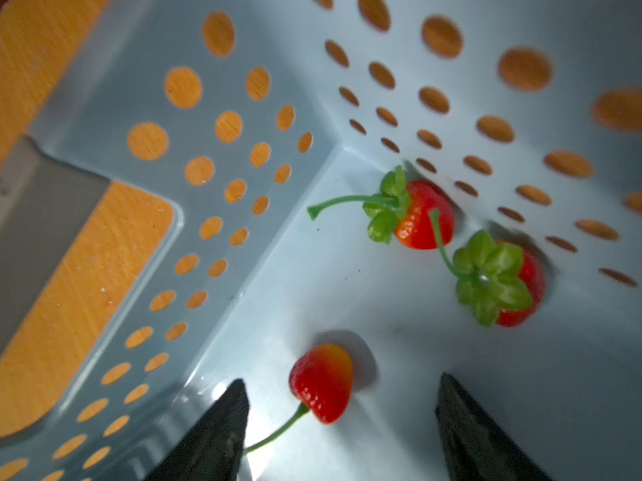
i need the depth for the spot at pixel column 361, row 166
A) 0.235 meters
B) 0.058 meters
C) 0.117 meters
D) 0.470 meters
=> C) 0.117 meters
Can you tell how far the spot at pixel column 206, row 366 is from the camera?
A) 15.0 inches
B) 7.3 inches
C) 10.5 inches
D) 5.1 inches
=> D) 5.1 inches
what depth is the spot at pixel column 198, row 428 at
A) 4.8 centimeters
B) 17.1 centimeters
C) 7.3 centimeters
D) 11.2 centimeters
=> C) 7.3 centimeters
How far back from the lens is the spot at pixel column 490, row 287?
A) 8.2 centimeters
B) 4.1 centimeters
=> A) 8.2 centimeters
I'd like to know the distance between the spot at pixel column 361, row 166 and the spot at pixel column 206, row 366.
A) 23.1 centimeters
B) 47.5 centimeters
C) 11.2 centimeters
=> C) 11.2 centimeters
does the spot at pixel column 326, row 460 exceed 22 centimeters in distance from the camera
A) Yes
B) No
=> B) No
